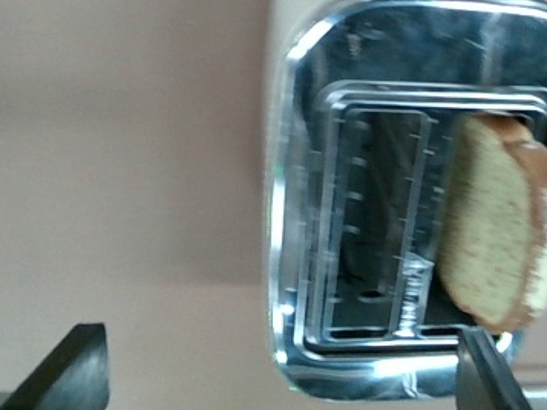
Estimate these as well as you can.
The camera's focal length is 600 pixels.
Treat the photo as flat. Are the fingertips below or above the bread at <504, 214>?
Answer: below
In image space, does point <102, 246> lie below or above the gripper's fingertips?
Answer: above
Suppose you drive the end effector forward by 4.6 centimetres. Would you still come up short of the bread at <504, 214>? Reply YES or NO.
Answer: YES
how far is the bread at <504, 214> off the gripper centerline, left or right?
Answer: right 3.7 inches
